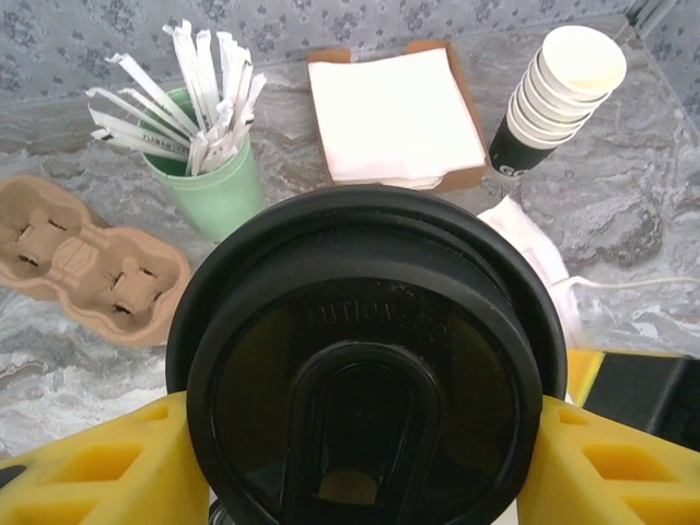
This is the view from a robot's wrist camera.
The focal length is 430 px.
<question>Passing an item from the spot of the coffee cup at <582, 62> to the spot of the mint cup at <220, 199>, which image direction does it move: right or left?</question>
<answer>left</answer>
<question>To crop away whatever lies beyond the coffee cup at <582, 62>, on the side opposite the mint cup at <220, 199>, which edge of the image would you trim, left or right?</question>
<answer>right</answer>
